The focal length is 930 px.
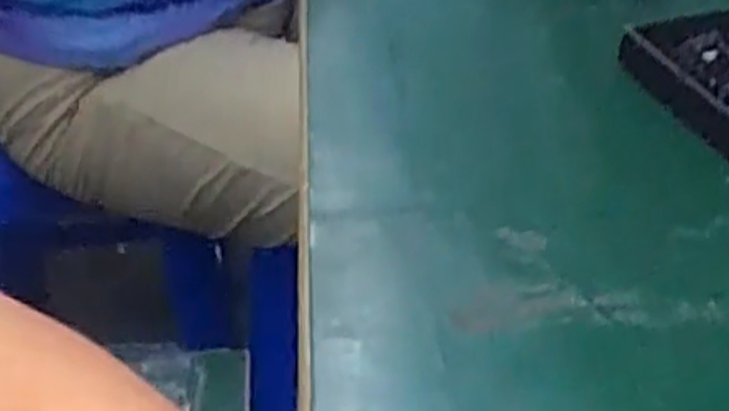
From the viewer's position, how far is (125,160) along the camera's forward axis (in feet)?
2.76

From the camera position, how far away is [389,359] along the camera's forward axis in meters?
0.35

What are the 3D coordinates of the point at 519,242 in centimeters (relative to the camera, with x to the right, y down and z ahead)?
(6.9, 1.6, 41.2)

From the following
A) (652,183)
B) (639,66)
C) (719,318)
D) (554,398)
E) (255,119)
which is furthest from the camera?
(255,119)

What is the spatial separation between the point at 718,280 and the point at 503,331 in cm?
10.2

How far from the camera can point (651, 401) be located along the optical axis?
336mm

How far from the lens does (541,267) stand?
396 millimetres

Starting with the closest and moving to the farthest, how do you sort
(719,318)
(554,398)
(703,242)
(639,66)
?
(554,398) → (719,318) → (703,242) → (639,66)

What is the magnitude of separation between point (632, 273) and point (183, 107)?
47.1 cm

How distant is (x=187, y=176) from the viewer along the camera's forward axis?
814 millimetres

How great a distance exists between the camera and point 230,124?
751 mm

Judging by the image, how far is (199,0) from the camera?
81.4 centimetres

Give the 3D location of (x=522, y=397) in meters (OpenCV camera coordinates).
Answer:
(0.058, 0.069, 0.337)

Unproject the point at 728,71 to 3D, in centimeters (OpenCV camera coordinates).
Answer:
(20.5, -7.5, 51.3)

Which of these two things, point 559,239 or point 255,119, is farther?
point 255,119

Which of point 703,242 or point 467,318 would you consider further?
point 703,242

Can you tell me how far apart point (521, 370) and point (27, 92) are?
647 millimetres

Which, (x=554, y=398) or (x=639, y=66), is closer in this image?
(x=554, y=398)

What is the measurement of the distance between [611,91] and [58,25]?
50.4 centimetres

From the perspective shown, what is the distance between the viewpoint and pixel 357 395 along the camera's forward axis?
1.119 feet

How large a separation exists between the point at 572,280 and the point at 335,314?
101 millimetres

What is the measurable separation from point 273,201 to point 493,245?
397 millimetres

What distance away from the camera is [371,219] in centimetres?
42.4
